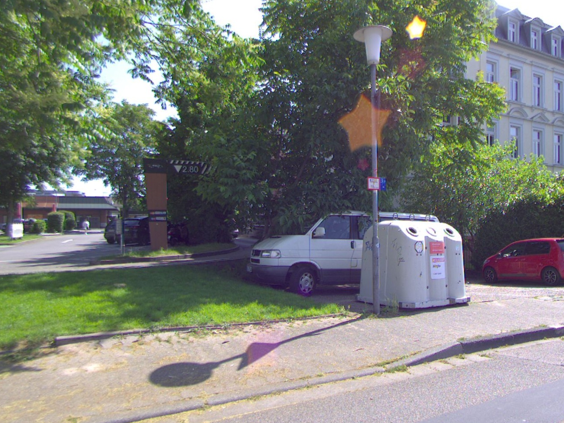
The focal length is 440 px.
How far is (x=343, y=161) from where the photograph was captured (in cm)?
1063

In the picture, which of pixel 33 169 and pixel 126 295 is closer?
pixel 126 295

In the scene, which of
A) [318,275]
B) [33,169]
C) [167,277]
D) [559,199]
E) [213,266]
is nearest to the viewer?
[167,277]

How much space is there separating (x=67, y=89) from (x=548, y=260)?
42.5ft

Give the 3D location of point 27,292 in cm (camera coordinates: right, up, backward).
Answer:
(-370, -115, -687)

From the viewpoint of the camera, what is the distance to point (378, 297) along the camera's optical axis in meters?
7.69

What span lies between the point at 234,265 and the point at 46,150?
26.7 m

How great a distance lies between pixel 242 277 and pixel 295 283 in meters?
1.27

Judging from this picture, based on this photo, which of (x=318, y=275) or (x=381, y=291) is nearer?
(x=381, y=291)

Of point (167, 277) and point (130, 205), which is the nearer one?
point (167, 277)

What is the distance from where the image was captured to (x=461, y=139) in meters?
14.9

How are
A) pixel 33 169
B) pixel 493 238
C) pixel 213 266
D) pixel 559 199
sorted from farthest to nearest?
pixel 33 169 → pixel 493 238 → pixel 559 199 → pixel 213 266

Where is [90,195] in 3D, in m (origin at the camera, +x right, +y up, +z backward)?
(-32.40, 2.55, -79.24)

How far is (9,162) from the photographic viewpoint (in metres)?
31.9

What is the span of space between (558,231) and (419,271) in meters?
9.91

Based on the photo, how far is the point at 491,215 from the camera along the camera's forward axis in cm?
1681

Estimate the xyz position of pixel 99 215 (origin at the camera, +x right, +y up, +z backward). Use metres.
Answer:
(-31.11, -0.66, -79.93)

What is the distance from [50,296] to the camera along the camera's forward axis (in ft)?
21.3

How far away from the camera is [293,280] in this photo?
8935mm

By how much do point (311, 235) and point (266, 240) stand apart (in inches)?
37.2

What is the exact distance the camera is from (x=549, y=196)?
14.8 m

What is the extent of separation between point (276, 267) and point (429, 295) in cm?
312

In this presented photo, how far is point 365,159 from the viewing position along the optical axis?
1163cm
